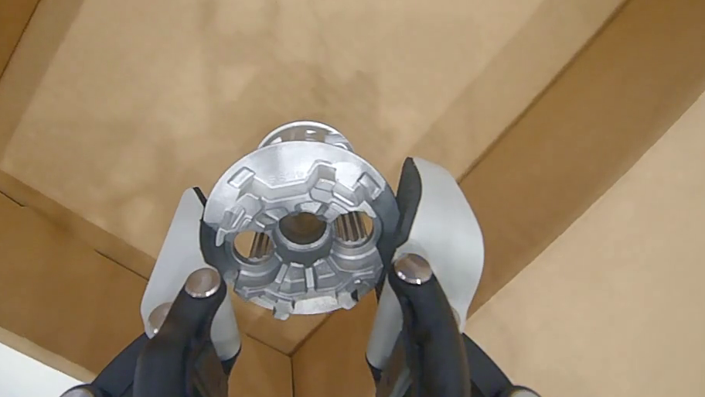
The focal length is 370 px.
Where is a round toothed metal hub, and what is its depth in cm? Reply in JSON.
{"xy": [290, 193], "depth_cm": 10.5}
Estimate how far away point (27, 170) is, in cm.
17.5
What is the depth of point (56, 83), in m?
0.16
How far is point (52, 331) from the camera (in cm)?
13.8
